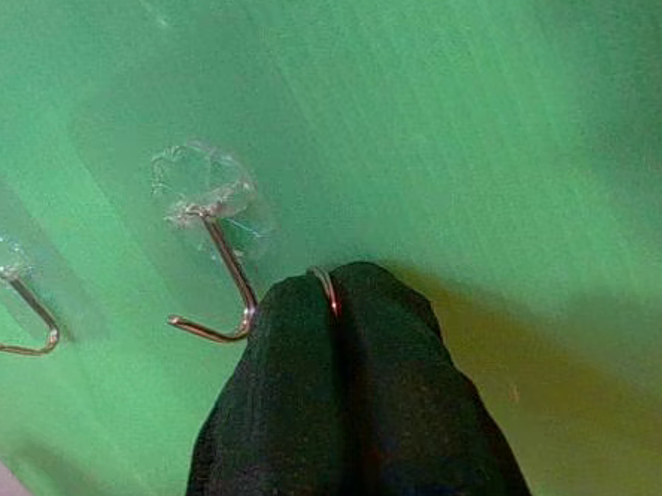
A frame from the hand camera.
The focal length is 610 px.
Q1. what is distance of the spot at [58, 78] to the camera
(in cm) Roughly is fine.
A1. Somewhere near 11 cm.

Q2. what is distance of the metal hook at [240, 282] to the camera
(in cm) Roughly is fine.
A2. Somewhere near 12 cm.

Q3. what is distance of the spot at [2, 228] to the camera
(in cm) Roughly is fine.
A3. Somewhere near 16 cm.

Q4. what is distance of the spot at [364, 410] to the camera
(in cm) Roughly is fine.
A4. Somewhere near 7 cm.

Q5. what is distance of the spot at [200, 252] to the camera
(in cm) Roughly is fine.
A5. Somewhere near 12 cm.

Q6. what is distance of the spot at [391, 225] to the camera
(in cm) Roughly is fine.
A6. Somewhere near 10 cm.

